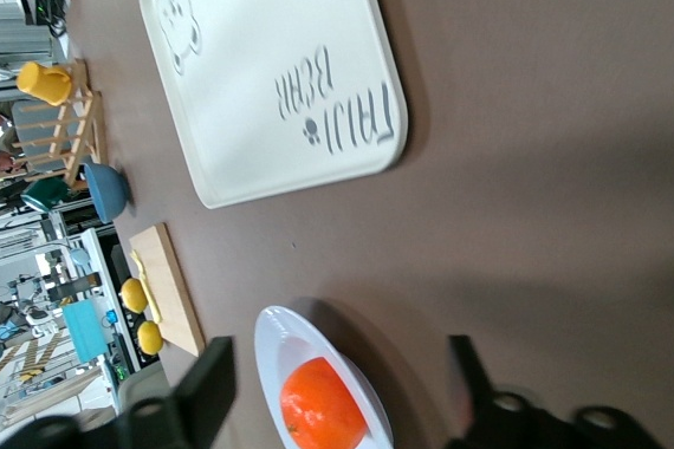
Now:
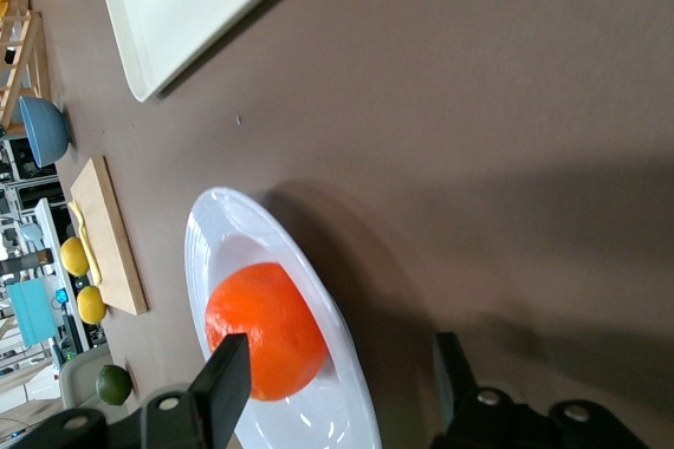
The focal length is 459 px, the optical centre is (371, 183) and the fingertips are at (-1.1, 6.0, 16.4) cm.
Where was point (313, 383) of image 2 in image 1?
[358, 447]
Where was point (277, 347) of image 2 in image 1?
[334, 426]
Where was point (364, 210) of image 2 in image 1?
[393, 335]
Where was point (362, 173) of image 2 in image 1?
[387, 310]
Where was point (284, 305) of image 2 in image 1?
[337, 396]
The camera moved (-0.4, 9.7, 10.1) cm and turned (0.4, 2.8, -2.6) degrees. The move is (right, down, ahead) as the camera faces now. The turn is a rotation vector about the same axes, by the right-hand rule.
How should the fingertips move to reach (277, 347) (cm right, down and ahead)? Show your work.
Match in image 1: (334, 426)
Lens distortion: small
With the camera's turn undone = (334, 426) rotated by (-0.4, -2.8, 2.6) degrees = (300, 429)
Parallax in y = 429 - 347 = 82 px
Pixels from centre = 429 - 183 = 246 px
Depth = (focal length · move down - pixels from centre · move ahead) / parallax = (459 · 9.7 - 246 · 10.1) / 82 = (4452.3 - 2484.6) / 82 = 1967.7 / 82 = 24.0 cm
Right of the camera = (x - centre x) · depth / focal length = (277 - 371) · 24.0 / 459 = -4.9 cm
Down from the camera = (y - centre y) · depth / focal length = (347 - 183) · 24.0 / 459 = 8.6 cm
From the fingertips = (right, down, depth) - fingertips = (-4.9, 8.6, 24.0) - (-1.1, 6.0, 16.4) = (-3.8, 2.6, 7.6) cm
If I closed now, would that point be between the fingertips? no
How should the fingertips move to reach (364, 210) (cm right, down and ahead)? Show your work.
Match in image 1: (393, 335)
Lens distortion: small
With the camera's turn undone = (393, 335) rotated by (-0.4, -2.8, 2.6) degrees = (364, 339)
Parallax in y = 339 - 210 = 129 px
Pixels from centre = 339 - 183 = 156 px
Depth = (focal length · move down - pixels from centre · move ahead) / parallax = (459 · 9.7 - 156 · 10.1) / 129 = (4452.3 - 1575.6) / 129 = 2876.7 / 129 = 22.3 cm
Right of the camera = (x - centre x) · depth / focal length = (364 - 371) · 22.3 / 459 = -0.3 cm
Down from the camera = (y - centre y) · depth / focal length = (210 - 183) · 22.3 / 459 = 1.3 cm
From the fingertips = (right, down, depth) - fingertips = (-0.3, 1.3, 22.3) - (-1.1, 6.0, 16.4) = (0.8, -4.7, 5.9) cm
If I closed now, would that point be between the fingertips? no
